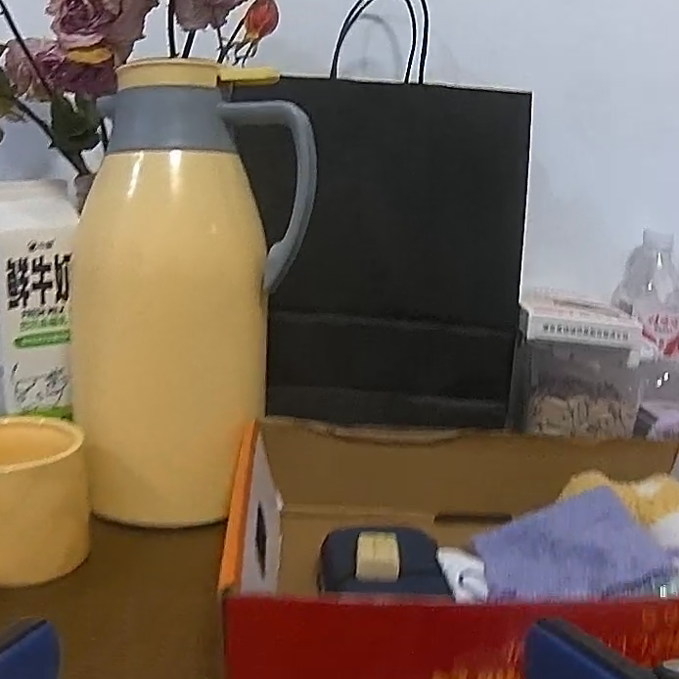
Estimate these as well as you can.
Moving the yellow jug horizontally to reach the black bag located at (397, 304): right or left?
Right
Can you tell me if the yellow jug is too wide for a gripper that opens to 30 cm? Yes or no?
No
